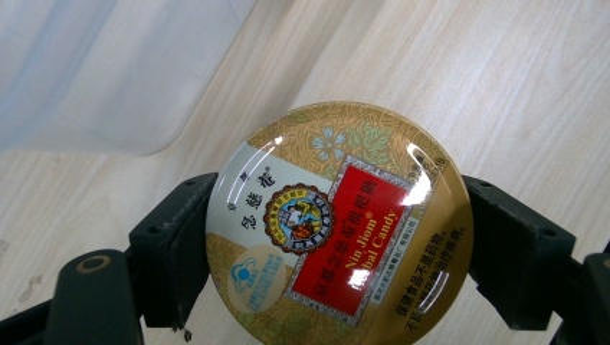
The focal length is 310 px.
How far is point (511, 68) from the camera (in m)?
0.168
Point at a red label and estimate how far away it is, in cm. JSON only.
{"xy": [333, 279], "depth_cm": 7.8}
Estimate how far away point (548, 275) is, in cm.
6.6
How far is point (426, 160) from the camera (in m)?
0.076
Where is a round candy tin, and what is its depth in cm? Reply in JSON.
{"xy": [340, 224], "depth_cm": 7.7}
